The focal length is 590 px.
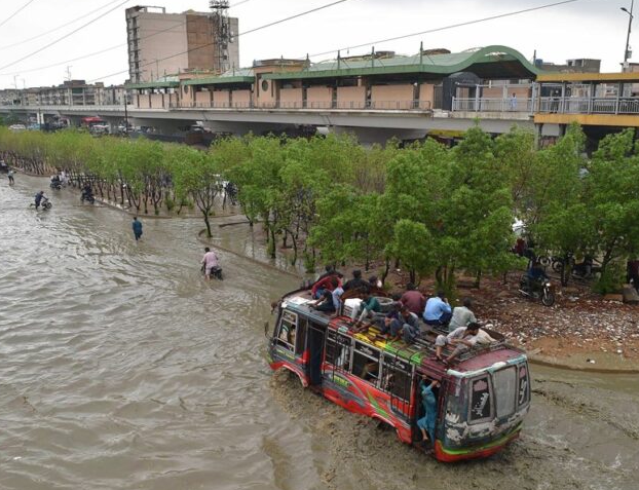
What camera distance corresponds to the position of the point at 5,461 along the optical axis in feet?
36.6

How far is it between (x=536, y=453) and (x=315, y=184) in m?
12.0

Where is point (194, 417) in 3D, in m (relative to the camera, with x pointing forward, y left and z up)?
(12.58, 2.67, -3.69)

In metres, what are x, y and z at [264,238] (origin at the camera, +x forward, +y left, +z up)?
(30.45, 2.84, 0.32)

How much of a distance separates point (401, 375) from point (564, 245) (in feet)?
32.3

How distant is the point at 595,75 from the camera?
2724cm

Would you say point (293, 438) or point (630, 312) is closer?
point (293, 438)

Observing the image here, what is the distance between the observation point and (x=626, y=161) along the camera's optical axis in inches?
668

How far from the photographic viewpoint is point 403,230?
1494cm

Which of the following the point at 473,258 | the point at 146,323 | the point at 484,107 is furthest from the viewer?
the point at 484,107

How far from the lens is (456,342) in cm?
990

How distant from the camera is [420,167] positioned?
16.1 m

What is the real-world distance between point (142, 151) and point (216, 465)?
29.8 metres

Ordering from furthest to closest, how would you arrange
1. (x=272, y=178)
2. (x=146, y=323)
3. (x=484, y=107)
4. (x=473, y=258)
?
1. (x=484, y=107)
2. (x=272, y=178)
3. (x=146, y=323)
4. (x=473, y=258)

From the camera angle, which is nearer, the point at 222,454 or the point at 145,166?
the point at 222,454

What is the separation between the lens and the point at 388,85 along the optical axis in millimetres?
42221

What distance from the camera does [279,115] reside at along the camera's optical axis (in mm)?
54801

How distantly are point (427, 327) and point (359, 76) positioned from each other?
1473 inches

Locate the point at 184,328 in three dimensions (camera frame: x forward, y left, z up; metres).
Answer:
(17.96, 4.12, -2.54)

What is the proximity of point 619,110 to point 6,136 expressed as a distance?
226ft

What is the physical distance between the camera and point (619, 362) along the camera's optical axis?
13999mm

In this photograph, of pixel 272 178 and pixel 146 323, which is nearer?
pixel 146 323

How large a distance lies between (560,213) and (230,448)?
1134 cm
